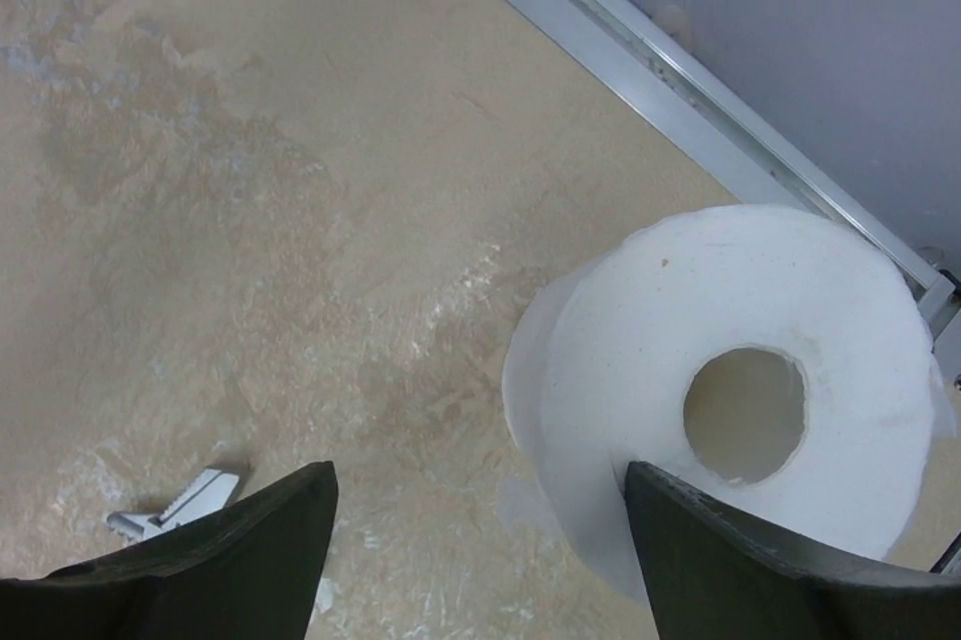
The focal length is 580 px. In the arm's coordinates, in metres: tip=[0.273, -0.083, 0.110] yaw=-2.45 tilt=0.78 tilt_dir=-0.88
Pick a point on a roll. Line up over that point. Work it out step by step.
Roll: pixel (721, 359)
Going straight down, the gripper lands at: (479, 422)
Error right in the picture: about 0.063 m
Error up in the picture: about 0.028 m
Picture right, in the arm's axes = (cos(yaw), sin(yaw)) = (cos(-2.45), sin(-2.45)) = (-0.770, -0.638)
Picture up, in the arm's axes = (-sin(yaw), cos(yaw)) = (0.638, -0.770)
Move = error right * picture right + error up * picture up = 0.063 * (-0.770, -0.638) + 0.028 * (0.638, -0.770) = (-0.031, -0.062) m
Goal = tip + move = (0.273, -0.083) + (-0.031, -0.062) = (0.242, -0.145) m
Length of the move = sqrt((-0.031)^2 + (-0.062)^2) = 0.069 m
Lined up to begin with (within 0.02 m)? 0.069 >= 0.02, so no
